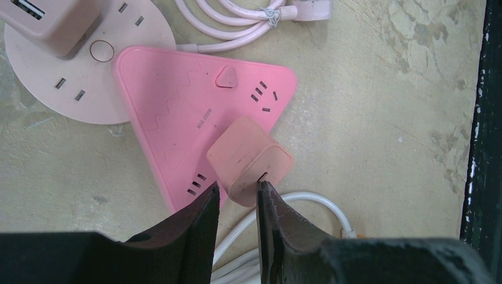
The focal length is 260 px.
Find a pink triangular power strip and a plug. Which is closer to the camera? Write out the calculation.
Pink triangular power strip: at (183, 109), depth ≈ 16.9 cm
Plug: at (54, 23), depth ≈ 12.8 cm
Depths: 12.8 < 16.9
Closer: plug
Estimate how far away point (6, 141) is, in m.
0.19
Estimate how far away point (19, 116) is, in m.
0.19
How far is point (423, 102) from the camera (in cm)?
27.8
